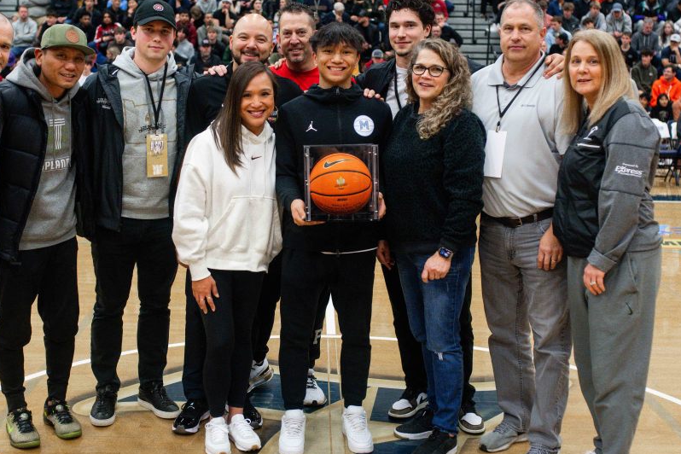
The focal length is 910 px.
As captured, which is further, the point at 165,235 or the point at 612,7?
the point at 612,7

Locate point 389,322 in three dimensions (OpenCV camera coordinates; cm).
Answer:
(31, 60, 576)

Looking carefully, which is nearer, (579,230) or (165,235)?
(579,230)

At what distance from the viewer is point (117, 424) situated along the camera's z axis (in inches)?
159

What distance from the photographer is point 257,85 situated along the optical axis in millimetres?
3590

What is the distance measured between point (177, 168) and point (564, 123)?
1.62 m

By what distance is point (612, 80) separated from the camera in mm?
3217

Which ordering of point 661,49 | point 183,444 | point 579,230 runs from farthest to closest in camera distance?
point 661,49 → point 183,444 → point 579,230

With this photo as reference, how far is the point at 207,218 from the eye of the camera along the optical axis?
3675mm

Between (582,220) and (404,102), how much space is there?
100 cm

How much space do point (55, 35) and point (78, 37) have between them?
0.31 feet

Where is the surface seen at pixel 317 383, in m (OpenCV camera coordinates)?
(-0.12, 0.78, 4.51)

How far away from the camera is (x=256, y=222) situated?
145 inches

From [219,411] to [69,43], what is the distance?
1609 millimetres

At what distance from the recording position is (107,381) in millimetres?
4053

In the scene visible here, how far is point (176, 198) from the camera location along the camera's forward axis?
12.0 feet

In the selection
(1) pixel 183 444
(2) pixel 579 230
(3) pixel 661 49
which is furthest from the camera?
(3) pixel 661 49

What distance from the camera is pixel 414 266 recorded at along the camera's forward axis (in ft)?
12.0

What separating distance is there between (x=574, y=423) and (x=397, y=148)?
61.6 inches

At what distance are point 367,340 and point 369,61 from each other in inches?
396

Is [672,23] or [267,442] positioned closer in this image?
[267,442]

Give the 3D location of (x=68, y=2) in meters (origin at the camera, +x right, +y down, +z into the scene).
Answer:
(-4.57, -3.78, 15.05)

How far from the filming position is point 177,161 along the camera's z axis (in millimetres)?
3893
